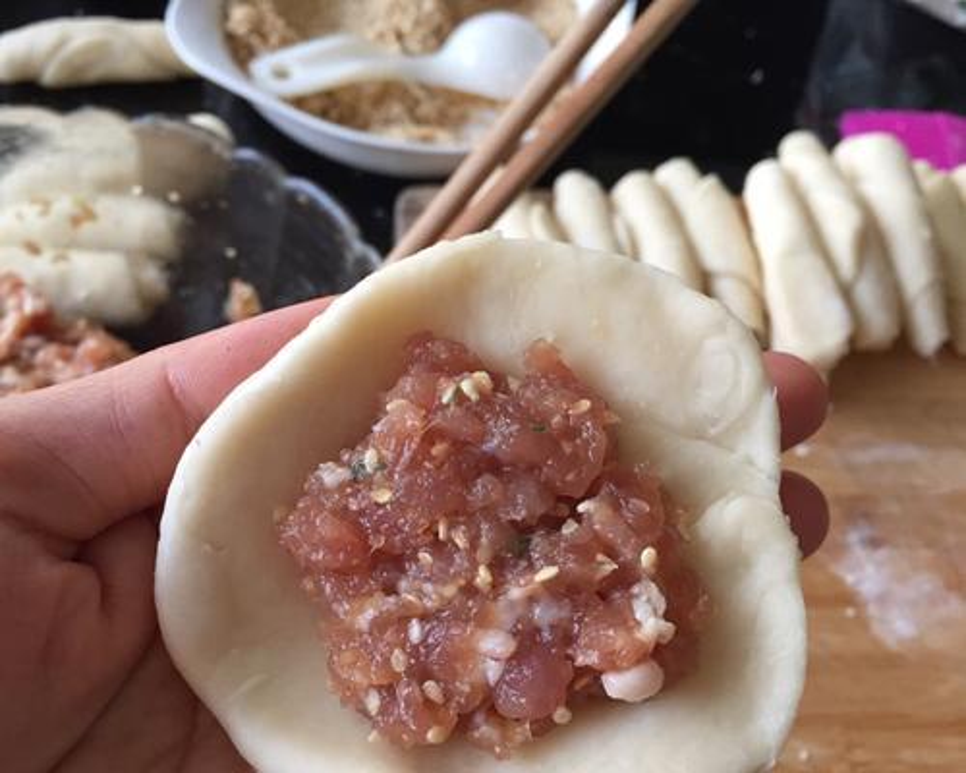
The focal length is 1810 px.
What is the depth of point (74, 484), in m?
0.477
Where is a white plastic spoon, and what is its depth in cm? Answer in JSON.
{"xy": [451, 66], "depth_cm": 73.1}
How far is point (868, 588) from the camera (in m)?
0.599
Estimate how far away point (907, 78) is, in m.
0.781
